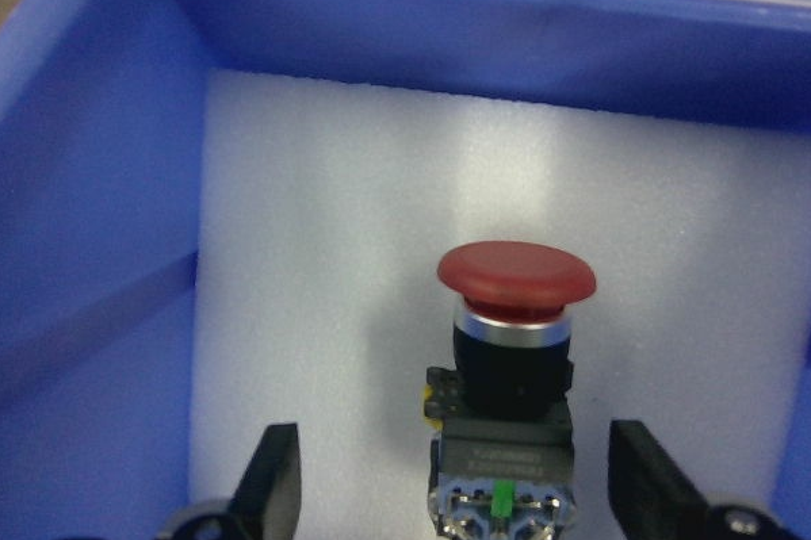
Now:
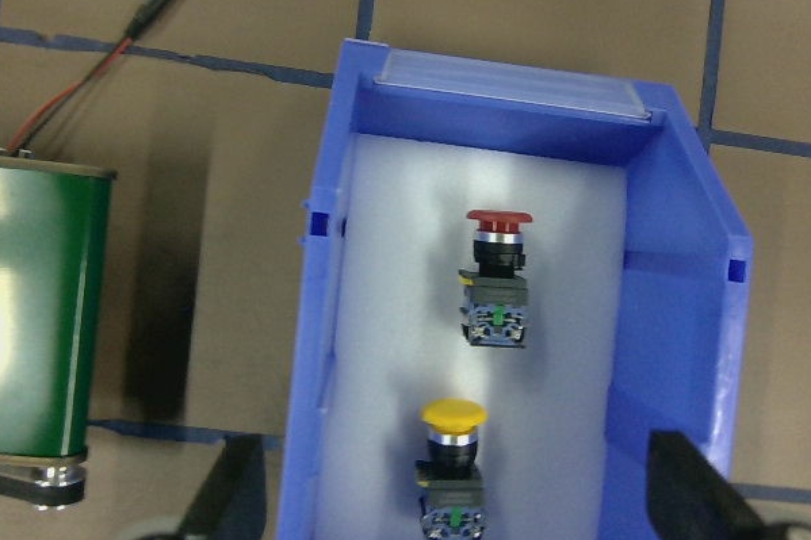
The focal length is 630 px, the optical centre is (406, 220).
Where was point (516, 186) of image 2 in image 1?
[567, 183]
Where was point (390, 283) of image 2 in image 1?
[292, 385]
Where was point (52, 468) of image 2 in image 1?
out of view
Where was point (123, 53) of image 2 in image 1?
out of view
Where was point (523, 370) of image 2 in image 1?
out of view
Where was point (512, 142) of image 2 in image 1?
[558, 83]
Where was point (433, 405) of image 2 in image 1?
out of view
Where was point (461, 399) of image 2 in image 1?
out of view
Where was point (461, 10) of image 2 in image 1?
out of view
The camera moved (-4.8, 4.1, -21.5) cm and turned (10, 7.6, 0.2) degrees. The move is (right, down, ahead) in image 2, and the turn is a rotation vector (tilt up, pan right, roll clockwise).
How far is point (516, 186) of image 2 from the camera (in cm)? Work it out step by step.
Match in image 1: (567, 183)
Lens distortion: small
Without the rotation = (567, 183) rotated by (-10, -7.6, -0.2) degrees = (481, 293)
Shift in y = 293 − 186 = 107 px
Pixels from centre = 293 − 220 = 73 px
Depth = (focal length × move down − pixels from centre × move ahead) / shift = (630 × 4.1 − 73 × (-21.5)) / 107 = (2583 − (-1569.5)) / 107 = 4152.5 / 107 = 38.8 cm
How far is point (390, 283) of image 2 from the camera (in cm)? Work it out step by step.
Match in image 1: (292, 385)
Lens distortion: small
Without the rotation = (292, 385) rotated by (-10, -7.6, -0.2) degrees = (193, 519)
Shift in y = 519 − 283 = 236 px
Pixels from centre = 519 − 220 = 299 px
Depth = (focal length × move down − pixels from centre × move ahead) / shift = (630 × 4.1 − 299 × (-21.5)) / 236 = (2583 − (-6428.5)) / 236 = 9011.5 / 236 = 38.2 cm
